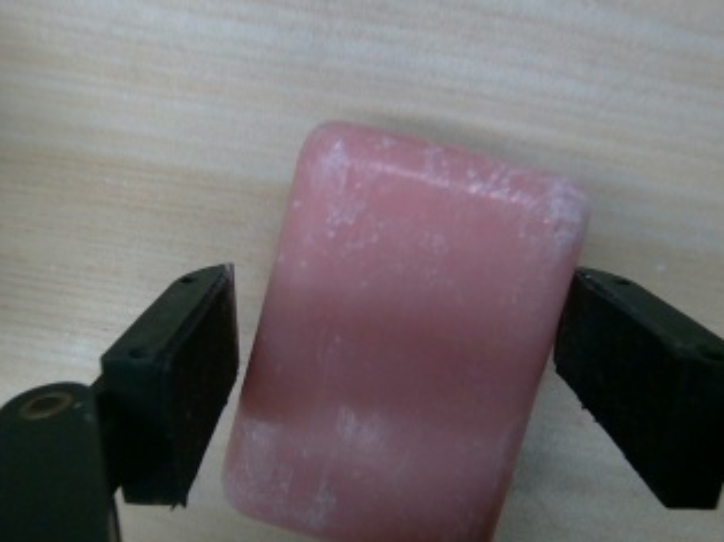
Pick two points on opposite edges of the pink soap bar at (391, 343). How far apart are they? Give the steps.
True span: about 4.8 cm
Opposite edges: (264, 312), (538, 380)
Span in pixels = sqrt((538 - 264)^2 + (380 - 312)^2) = 282 px
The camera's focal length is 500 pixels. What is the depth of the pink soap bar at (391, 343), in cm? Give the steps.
Depth = focal length * true span / span in pixels = 500 * 4.8 / 282 = 8.5 cm
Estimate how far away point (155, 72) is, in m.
0.118
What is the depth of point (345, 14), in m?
0.113
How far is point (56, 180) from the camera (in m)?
0.122
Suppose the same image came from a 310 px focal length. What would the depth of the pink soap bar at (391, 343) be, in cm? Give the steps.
Depth = focal length * true span / span in pixels = 310 * 4.8 / 282 = 5.3 cm
